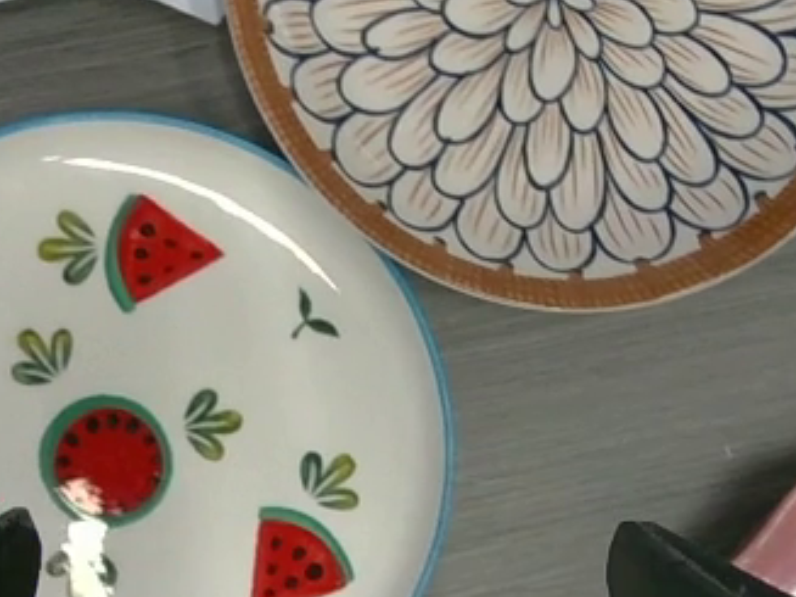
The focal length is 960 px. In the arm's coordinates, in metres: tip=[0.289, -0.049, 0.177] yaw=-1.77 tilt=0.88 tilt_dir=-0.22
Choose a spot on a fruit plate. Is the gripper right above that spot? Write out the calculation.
Fruit plate: pixel (103, 325)
Where the gripper would land: (324, 467)
Error right in the image ~ -0.068 m
Error up in the image ~ 0.044 m
Image right, in the arm's axes = (cos(yaw), sin(yaw)) = (cos(-1.77), sin(-1.77)) = (-0.198, -0.980)
Image up, in the arm's axes = (-sin(yaw), cos(yaw)) = (0.980, -0.198)
Move = error right * image right + error up * image up = -0.068 * (-0.198, -0.980) + 0.044 * (0.980, -0.198) = (0.057, 0.058) m
Goal = tip + move = (0.289, -0.049) + (0.057, 0.058) = (0.346, 0.009) m
Length of the move = sqrt(0.057**2 + 0.058**2) = 0.081 m
Lined up (within 0.02 m)? 0.081 >= 0.02, so no
